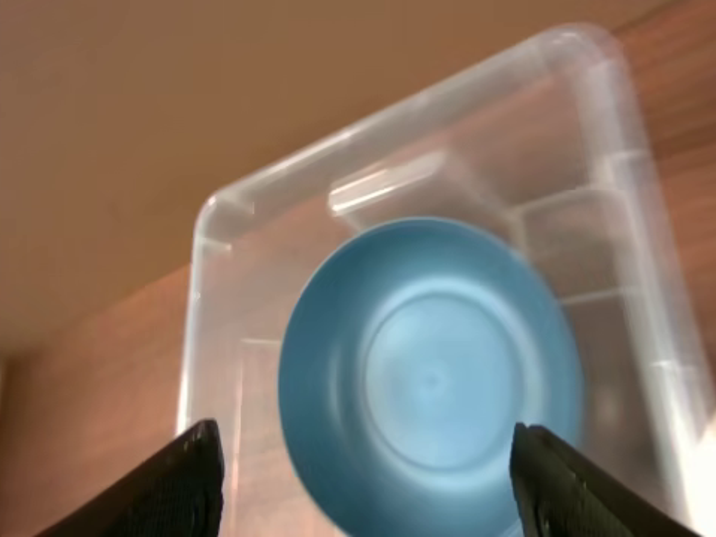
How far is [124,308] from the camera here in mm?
662

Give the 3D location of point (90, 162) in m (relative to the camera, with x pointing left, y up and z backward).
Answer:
(0.221, 0.088, -0.408)

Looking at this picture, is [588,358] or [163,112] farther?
[163,112]

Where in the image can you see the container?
(229, 283)

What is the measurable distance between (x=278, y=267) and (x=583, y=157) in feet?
0.966

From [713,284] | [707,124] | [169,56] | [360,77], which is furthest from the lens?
[360,77]

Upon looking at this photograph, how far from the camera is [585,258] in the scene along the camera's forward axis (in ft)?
1.001

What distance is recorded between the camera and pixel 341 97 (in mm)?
360

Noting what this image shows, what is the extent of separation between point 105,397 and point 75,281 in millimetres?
151

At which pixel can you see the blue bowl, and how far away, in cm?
(428,371), 32.1 cm

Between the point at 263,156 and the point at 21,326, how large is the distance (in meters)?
0.534

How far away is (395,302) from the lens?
0.329 m

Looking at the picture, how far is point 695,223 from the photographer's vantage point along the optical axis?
0.895 feet

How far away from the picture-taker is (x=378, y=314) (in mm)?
334

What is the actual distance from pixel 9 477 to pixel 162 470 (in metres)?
0.866

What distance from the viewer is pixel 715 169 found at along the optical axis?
0.273m

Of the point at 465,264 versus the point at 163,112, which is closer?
the point at 465,264

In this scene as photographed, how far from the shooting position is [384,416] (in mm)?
329

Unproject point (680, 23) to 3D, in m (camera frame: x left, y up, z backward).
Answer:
(-0.214, 0.163, -0.308)
